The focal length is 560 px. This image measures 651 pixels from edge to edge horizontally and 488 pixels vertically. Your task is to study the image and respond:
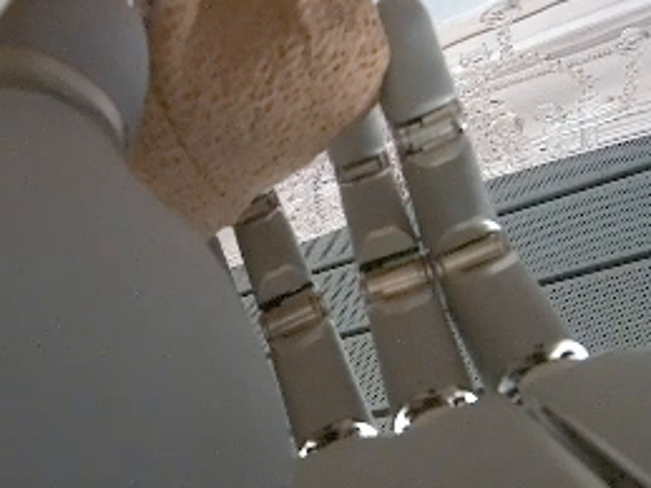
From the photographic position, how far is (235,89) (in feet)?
0.375

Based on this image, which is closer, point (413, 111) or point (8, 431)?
point (8, 431)

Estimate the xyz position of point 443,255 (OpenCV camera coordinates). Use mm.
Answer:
(23, 3, 118)

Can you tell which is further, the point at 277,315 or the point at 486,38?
the point at 486,38

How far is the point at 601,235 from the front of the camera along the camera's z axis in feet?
4.047

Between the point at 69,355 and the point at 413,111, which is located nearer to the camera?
the point at 69,355

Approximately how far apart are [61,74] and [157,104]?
0.035 m

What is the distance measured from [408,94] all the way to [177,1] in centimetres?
5.1

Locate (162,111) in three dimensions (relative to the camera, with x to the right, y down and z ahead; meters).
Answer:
(-0.033, -0.024, 0.112)

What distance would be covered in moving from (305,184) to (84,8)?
40.6 cm

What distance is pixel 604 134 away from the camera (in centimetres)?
48.4

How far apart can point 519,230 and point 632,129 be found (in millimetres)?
860

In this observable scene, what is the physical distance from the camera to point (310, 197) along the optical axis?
1.665 ft

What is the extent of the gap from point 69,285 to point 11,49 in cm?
4.1

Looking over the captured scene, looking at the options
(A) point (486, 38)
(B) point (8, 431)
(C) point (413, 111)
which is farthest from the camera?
(A) point (486, 38)

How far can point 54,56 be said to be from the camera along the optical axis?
0.077 m

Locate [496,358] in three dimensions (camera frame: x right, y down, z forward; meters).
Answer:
(0.030, 0.019, 0.103)

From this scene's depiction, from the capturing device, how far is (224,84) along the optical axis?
0.113 meters

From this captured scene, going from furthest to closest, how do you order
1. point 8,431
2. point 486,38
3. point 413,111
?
1. point 486,38
2. point 413,111
3. point 8,431

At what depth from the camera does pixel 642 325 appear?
1.108 metres

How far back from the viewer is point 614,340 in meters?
1.112

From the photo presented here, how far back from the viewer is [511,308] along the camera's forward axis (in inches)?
4.17
